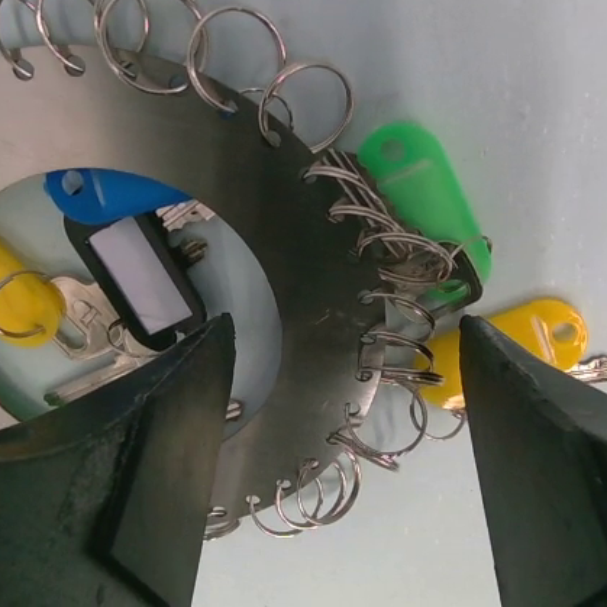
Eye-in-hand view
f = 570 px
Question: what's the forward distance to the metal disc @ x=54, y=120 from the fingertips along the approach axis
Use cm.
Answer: Around 3 cm.

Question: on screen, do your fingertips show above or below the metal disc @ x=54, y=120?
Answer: Below.

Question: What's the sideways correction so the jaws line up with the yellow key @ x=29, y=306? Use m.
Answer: Left: 0.08 m.

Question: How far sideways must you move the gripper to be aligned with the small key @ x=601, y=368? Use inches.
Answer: Right: 3 in.

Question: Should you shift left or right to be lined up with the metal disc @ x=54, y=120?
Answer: Left.

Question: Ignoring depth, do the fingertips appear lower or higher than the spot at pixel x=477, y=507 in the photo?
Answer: Higher.

